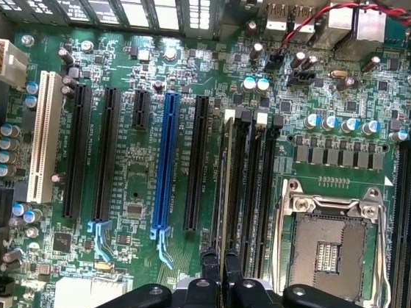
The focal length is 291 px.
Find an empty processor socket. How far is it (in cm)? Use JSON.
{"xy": [329, 254], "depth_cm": 19.5}
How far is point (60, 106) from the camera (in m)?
0.196
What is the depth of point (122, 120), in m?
0.199
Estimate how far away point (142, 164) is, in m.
0.199
